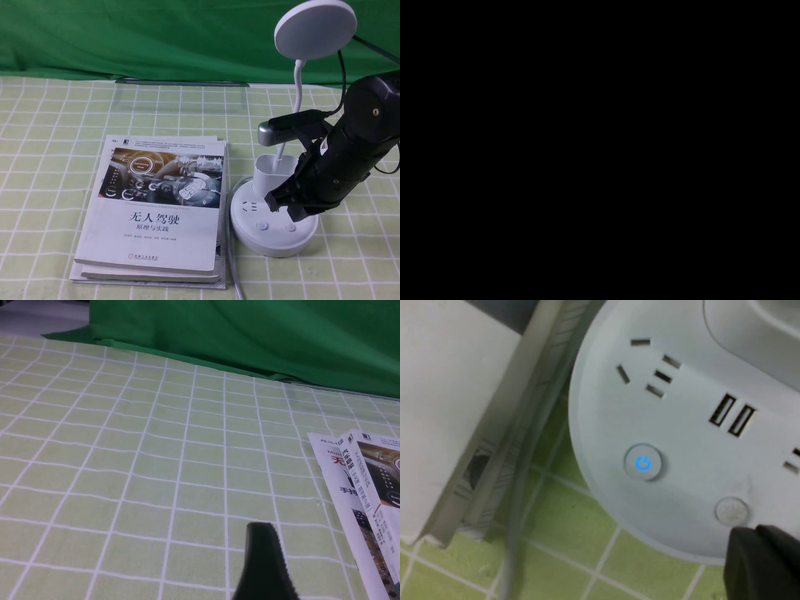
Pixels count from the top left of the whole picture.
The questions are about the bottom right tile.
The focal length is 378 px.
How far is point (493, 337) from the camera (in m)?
0.144
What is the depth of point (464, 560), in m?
0.209
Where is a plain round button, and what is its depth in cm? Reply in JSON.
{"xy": [731, 510], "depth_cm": 15.6}
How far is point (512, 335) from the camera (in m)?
0.144
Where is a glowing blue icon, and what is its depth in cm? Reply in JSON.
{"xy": [643, 463], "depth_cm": 15.5}
